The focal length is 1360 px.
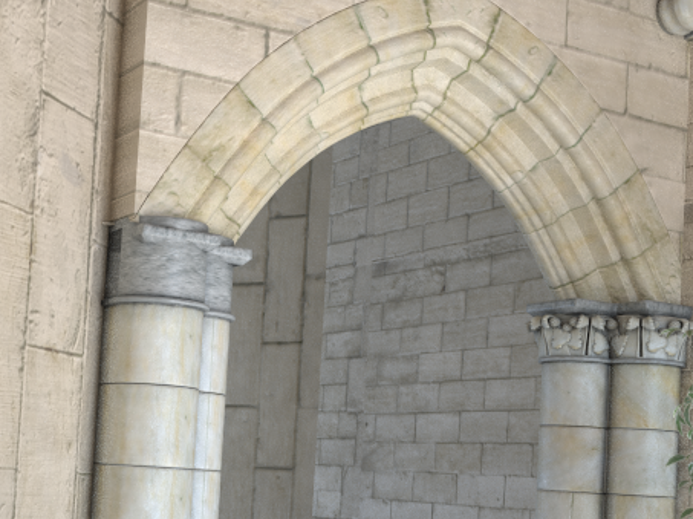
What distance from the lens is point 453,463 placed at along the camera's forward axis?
5957 millimetres

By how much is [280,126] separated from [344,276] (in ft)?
9.39

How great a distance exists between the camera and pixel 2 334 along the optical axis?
3425 millimetres

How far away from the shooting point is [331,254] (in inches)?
280

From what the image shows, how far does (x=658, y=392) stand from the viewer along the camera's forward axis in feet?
15.7

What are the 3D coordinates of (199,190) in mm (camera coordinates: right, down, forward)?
(-430, -199, 3980)

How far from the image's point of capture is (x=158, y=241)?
384 cm

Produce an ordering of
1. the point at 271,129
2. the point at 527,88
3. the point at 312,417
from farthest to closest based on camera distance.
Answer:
the point at 312,417 → the point at 527,88 → the point at 271,129

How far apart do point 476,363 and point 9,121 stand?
116 inches

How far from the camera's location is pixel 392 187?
22.0 feet

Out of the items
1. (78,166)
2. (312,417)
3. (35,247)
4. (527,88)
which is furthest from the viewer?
(312,417)

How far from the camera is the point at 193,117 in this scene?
157 inches

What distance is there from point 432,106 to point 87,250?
1.40 m

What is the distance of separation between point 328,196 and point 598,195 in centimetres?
258

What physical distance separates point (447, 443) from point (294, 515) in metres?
1.30

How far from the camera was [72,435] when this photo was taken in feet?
12.4

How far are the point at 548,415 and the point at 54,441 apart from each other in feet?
6.35

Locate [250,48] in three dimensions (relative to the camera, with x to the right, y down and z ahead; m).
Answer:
(-0.29, -0.63, 4.12)

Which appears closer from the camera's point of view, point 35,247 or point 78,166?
point 35,247

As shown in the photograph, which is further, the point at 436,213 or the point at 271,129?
the point at 436,213

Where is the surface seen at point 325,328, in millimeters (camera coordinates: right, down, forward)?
(-113, 360, 7064)

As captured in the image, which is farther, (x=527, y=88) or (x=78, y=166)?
(x=527, y=88)

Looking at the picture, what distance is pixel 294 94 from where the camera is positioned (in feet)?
13.7
